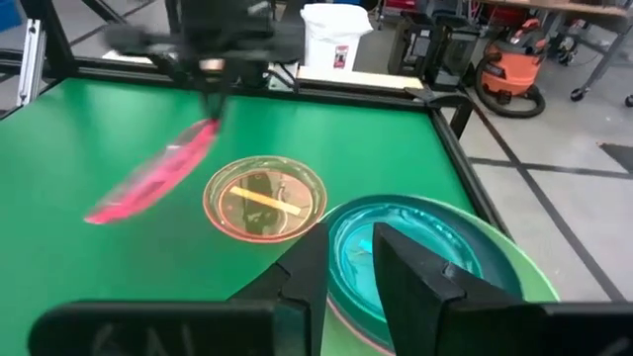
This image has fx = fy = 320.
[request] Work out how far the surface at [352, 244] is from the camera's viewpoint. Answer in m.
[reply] approx. 0.33 meters
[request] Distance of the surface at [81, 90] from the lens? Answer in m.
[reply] approx. 0.58 meters
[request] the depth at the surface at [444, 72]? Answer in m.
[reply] approx. 2.81 meters
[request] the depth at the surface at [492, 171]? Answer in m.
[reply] approx. 1.99 meters
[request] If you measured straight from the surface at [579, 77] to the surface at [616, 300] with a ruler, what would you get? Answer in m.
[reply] approx. 2.95 meters
